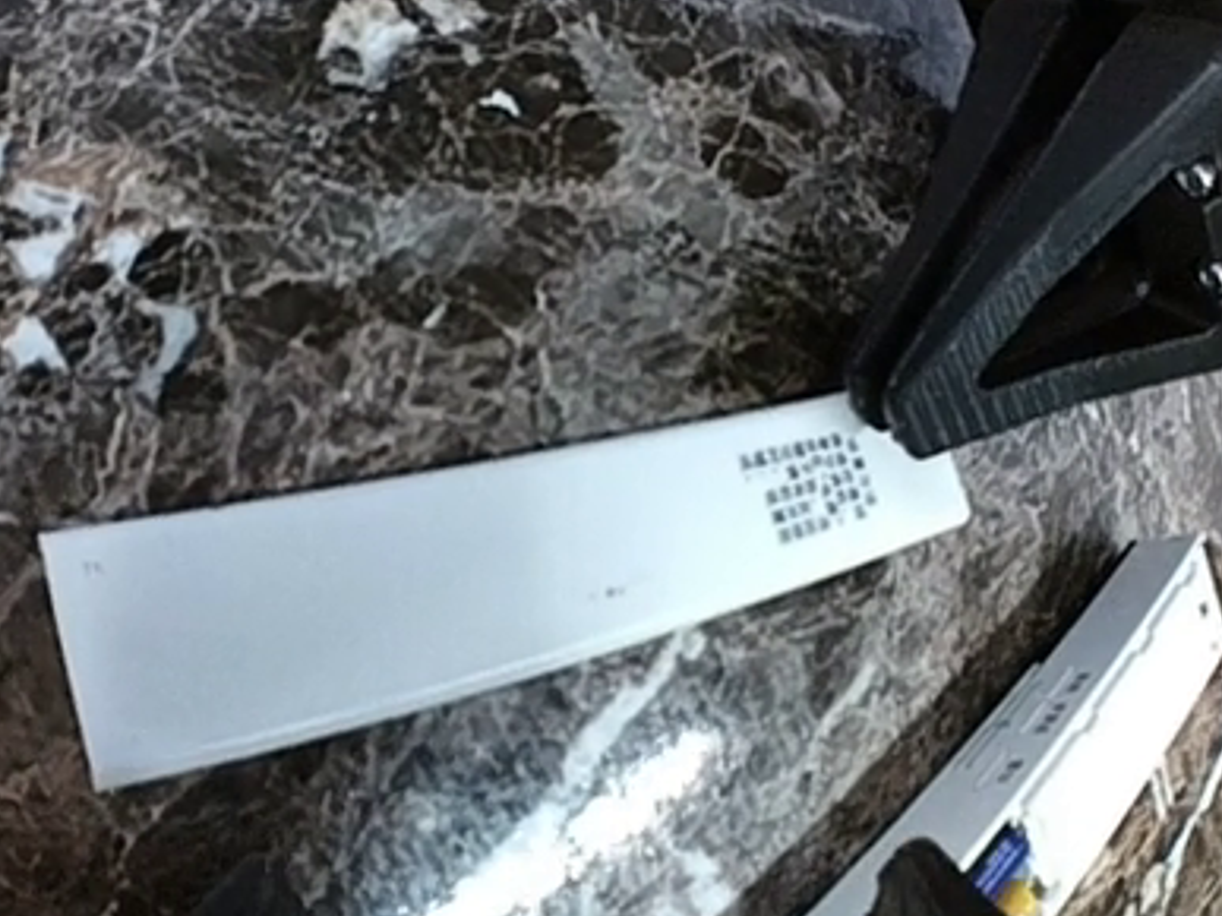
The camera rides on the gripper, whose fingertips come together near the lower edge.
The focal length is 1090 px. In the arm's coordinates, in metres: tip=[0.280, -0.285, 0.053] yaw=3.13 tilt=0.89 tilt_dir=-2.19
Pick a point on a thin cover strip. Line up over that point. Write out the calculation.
Thin cover strip: pixel (232, 633)
Spot straight below the gripper: (404, 836)
Offset right in the picture ≈ -0.023 m
Offset up in the picture ≈ 0.027 m
Picture right, in the arm's axes = (cos(yaw), sin(yaw)) = (cos(3.13), sin(3.13)) = (-1.000, 0.012)
Picture up, in the arm's axes = (-sin(yaw), cos(yaw)) = (-0.012, -1.000)
Move = offset right * picture right + offset up * picture up = -0.023 * (-1.000, 0.012) + 0.027 * (-0.012, -1.000) = (0.023, -0.027) m
Target = tip + move = (0.280, -0.285) + (0.023, -0.027) = (0.303, -0.312) m
Distance to move = sqrt(0.023^2 + (-0.027)^2) = 0.035 m
Lined up to begin with (within 0.02 m)? 0.035 >= 0.02, so no
